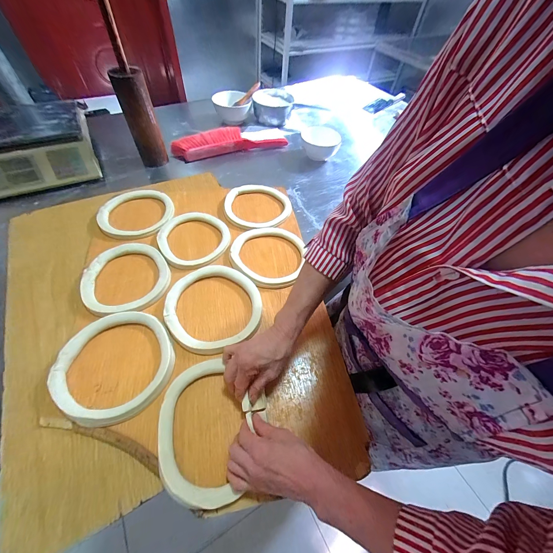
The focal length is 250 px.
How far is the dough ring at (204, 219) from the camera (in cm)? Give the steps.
Opposite edges: (156, 240), (230, 240)
True size: about 18.3 cm
Apparent size = 230 - 156 = 74 px
Depth = focal length * true size / apparent size = 250 * 18.3 / 74 = 61.8 cm
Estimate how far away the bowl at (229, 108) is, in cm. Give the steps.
Opposite edges: (212, 105), (252, 105)
True size: about 15.4 cm
Apparent size = 252 - 212 = 40 px
Depth = focal length * true size / apparent size = 250 * 15.4 / 40 = 96.2 cm
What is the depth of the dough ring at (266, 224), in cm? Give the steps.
Opposite edges: (223, 206), (292, 206)
True size: about 19.1 cm
Apparent size = 292 - 223 = 69 px
Depth = focal length * true size / apparent size = 250 * 19.1 / 69 = 69.2 cm
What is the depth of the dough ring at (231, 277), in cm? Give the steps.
Opposite edges: (163, 309), (262, 308)
True size: about 20.0 cm
Apparent size = sqrt((262 - 163)^2 + (309 - 308)^2) = 99 px
Depth = focal length * true size / apparent size = 250 * 20.0 / 99 = 50.5 cm
